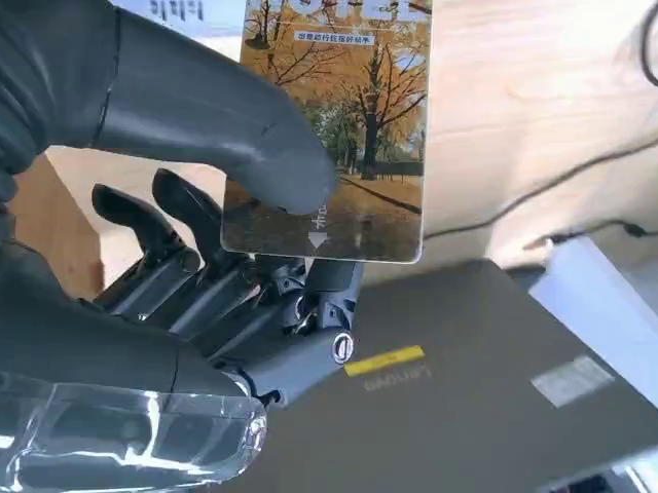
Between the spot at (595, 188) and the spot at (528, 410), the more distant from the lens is the spot at (595, 188).
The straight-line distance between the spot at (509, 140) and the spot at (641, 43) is 4.4 inches.
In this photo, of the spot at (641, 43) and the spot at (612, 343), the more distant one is the spot at (612, 343).
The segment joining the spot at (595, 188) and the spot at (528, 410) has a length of 10.8 inches.
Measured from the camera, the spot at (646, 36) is 12.9 inches away.
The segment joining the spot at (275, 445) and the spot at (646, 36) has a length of 16.1 inches.
